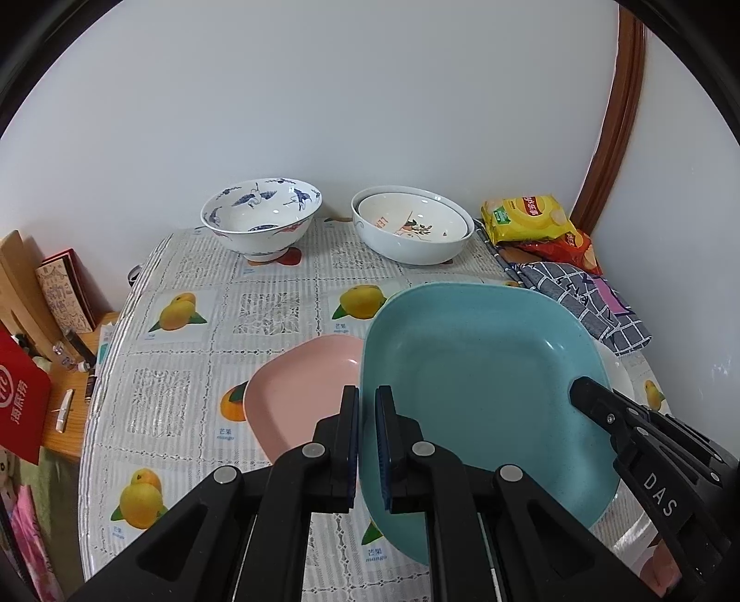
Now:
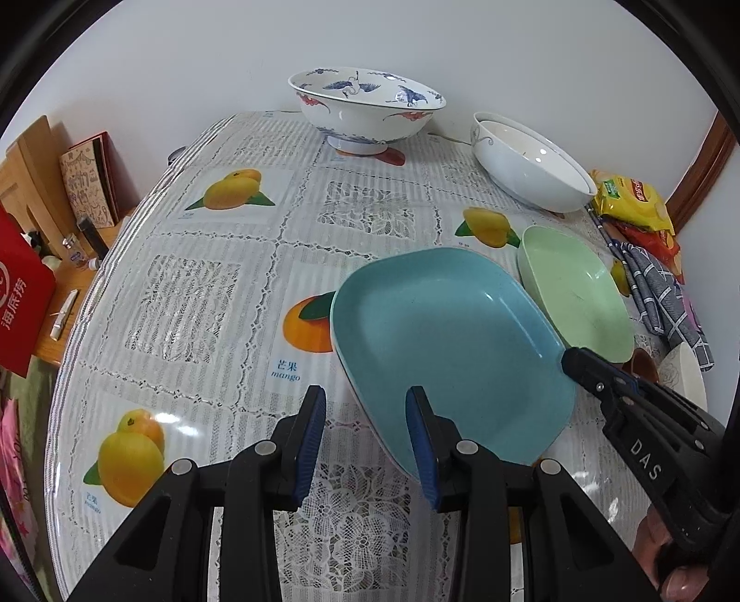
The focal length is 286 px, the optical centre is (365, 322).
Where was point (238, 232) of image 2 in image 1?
[185, 348]
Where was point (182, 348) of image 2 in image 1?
[164, 428]
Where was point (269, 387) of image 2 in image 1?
[216, 445]
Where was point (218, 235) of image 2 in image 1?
[173, 351]
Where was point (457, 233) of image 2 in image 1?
[334, 317]
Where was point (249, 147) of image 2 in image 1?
[185, 270]
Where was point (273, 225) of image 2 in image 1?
[206, 340]
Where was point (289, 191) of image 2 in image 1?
[215, 309]
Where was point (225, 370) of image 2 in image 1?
[190, 438]
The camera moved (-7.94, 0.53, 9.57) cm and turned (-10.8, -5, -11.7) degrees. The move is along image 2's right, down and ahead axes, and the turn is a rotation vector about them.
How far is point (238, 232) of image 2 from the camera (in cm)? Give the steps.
Same point in image 1: (185, 348)
Lens distortion: too large to triangulate
Depth: about 20.2 cm
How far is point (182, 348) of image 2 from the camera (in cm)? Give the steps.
Same point in image 1: (164, 428)
Lens distortion: too large to triangulate
Depth: about 15.3 cm
